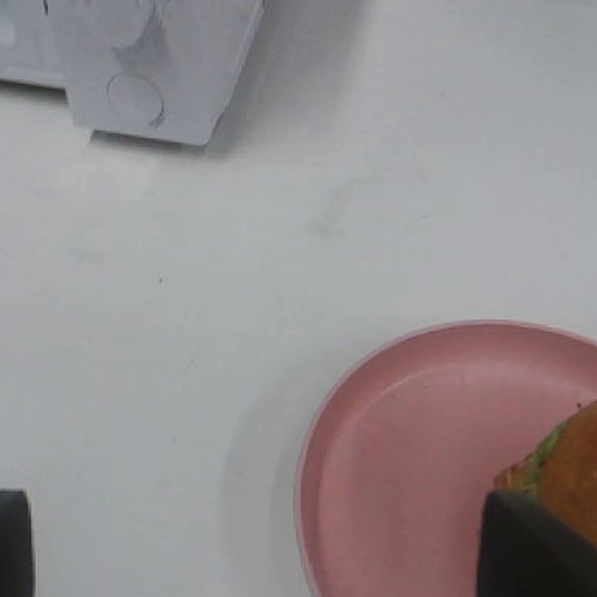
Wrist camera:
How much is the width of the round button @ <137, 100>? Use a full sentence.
The round button @ <137, 100> measures 3.5 centimetres across.
